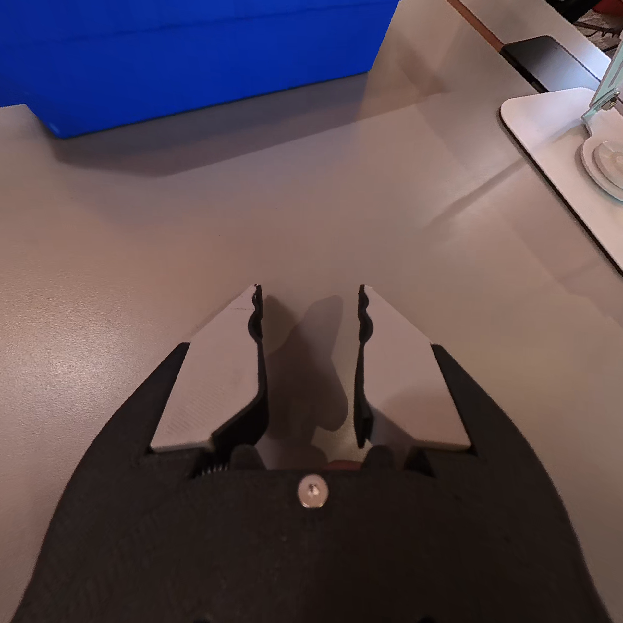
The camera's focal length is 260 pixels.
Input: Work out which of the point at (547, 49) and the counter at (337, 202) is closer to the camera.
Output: Closer: the counter at (337, 202)
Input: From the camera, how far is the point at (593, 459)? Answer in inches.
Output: About 6 in.
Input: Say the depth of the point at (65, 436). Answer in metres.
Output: The point at (65, 436) sits about 0.12 m away.
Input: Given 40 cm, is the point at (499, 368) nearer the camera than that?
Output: Yep.
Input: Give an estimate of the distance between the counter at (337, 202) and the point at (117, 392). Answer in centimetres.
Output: Best guess: 18 cm.
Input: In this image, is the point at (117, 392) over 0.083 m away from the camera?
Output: Yep.
